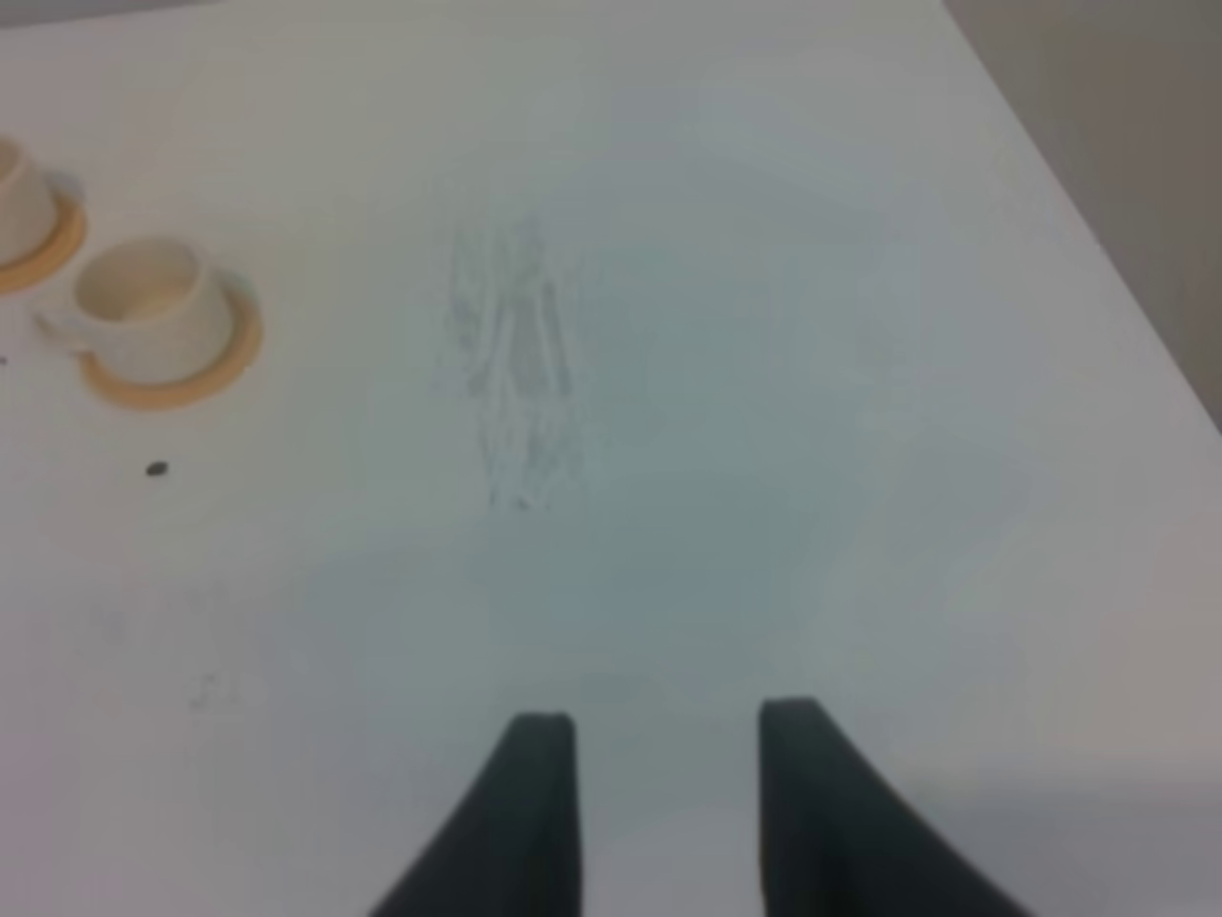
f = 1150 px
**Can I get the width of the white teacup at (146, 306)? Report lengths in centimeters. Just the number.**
5.7

